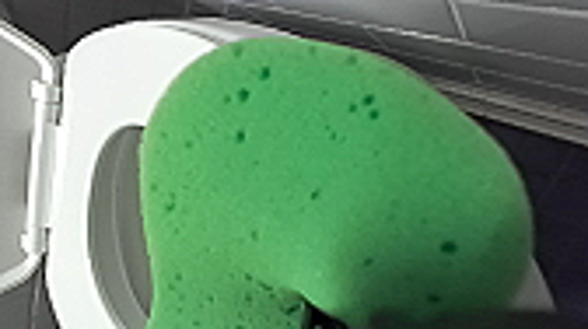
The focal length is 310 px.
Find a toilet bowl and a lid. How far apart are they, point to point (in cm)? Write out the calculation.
Toilet bowl: at (75, 113), depth ≈ 31.8 cm
Lid: at (29, 96), depth ≈ 32.8 cm
Gap in the image plane ≈ 6.1 cm
Depth gap = 32.8 − 31.8 = 1.0 cm
Straight-line distance = √(gap in the image plane² + depth gap²) = √(6.1² + 1.0²) = 6.2 cm
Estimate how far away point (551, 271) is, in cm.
44.2
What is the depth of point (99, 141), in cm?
30.6
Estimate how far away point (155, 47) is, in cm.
24.0
